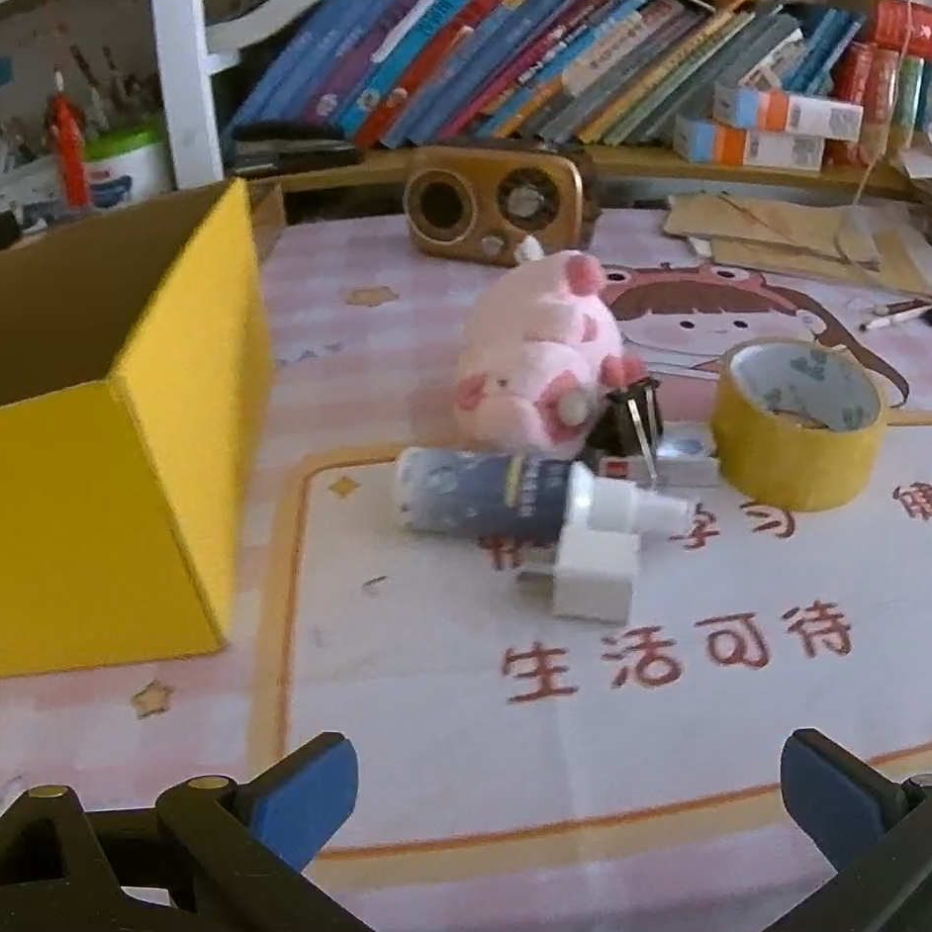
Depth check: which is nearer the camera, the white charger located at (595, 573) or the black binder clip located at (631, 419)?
the white charger

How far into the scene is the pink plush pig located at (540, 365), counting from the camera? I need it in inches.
11.3 inches

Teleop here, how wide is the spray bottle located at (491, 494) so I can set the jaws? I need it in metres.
0.033 metres

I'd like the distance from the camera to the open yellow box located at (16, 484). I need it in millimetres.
173 millimetres

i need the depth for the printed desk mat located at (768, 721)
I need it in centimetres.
23.8 centimetres

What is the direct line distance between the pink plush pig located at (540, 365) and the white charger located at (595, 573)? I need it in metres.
0.091 metres

